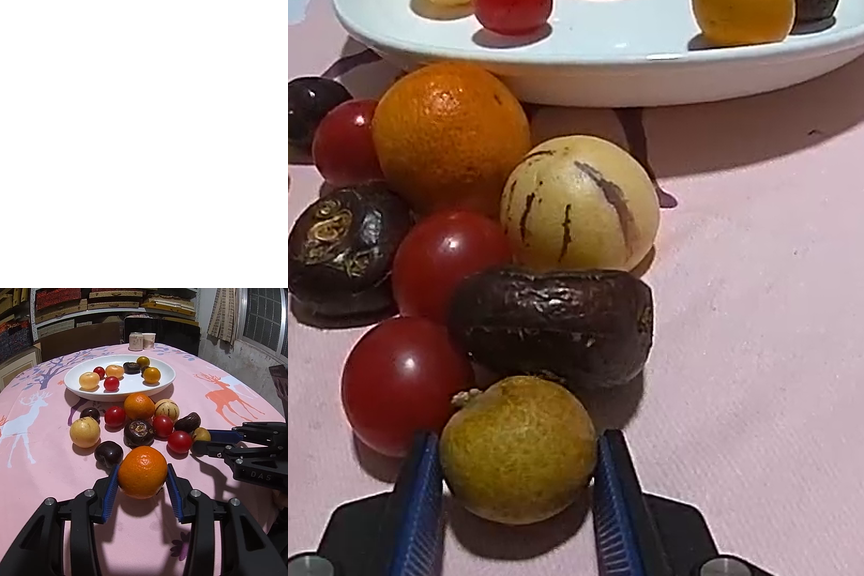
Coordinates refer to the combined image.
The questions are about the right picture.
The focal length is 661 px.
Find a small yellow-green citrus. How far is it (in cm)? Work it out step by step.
Location: (516, 448)
Opposite edges: (497, 383), (543, 522)
Apparent span = √((543 - 497)² + (522 - 383)²) = 146 px
Actual span ≈ 2.7 cm
Depth = focal length × actual span / apparent span = 661 × 2.7 / 146 = 12.2 cm
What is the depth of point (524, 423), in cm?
11.5
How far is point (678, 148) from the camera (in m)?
0.205
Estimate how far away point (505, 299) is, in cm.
12.8
